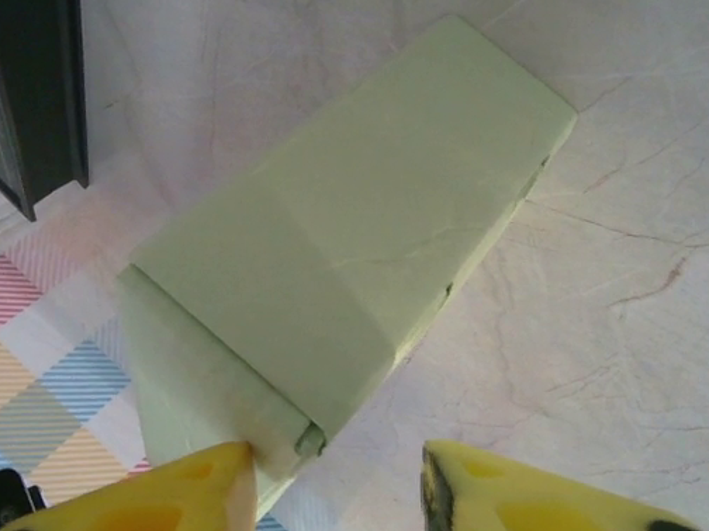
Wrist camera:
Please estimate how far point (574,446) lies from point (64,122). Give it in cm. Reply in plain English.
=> Point (574,446) and point (64,122) are 29.5 cm apart.
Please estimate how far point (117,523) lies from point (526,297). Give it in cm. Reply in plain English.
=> Point (117,523) and point (526,297) are 14.4 cm apart.
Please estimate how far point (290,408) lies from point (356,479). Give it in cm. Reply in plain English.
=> Point (290,408) and point (356,479) are 34.7 cm apart.
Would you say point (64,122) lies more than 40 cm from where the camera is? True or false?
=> False.
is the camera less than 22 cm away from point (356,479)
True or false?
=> False.
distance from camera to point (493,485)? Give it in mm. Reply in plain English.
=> Point (493,485) appears at a camera distance of 74 mm.
